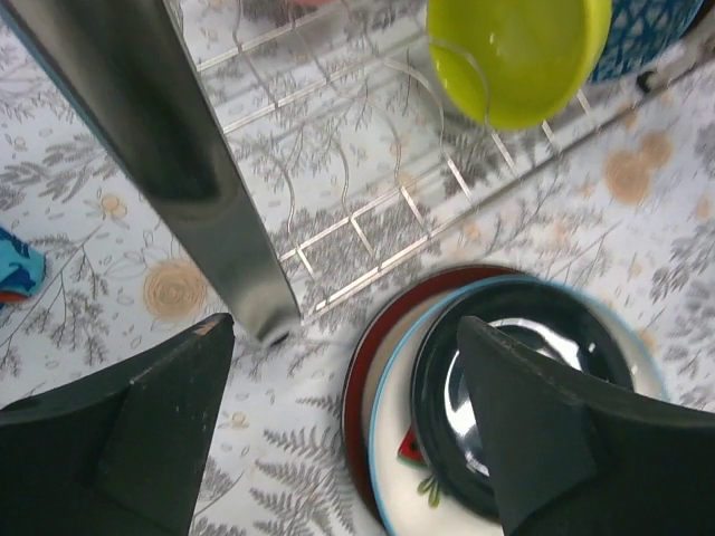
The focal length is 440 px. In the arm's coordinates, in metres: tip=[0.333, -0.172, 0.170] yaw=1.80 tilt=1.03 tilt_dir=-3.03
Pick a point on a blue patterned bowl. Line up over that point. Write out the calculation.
Blue patterned bowl: pixel (646, 27)
Spot straight below the gripper: (304, 330)
Gap right in the picture ≈ 0.185 m
Gap up in the picture ≈ 0.176 m
Picture right, in the arm's axes = (cos(yaw), sin(yaw)) = (cos(1.80), sin(1.80)) = (-0.227, 0.974)
Picture up, in the arm's axes = (-sin(yaw), cos(yaw)) = (-0.974, -0.227)
Move = gap right * picture right + gap up * picture up = 0.185 * (-0.227, 0.974) + 0.176 * (-0.974, -0.227) = (-0.213, 0.140) m
New position = tip + move = (0.333, -0.172) + (-0.213, 0.140) = (0.120, -0.032) m
Distance to move = sqrt((-0.213)^2 + 0.140^2) = 0.255 m
Lined up already (within 0.02 m)? 0.255 >= 0.02, so no
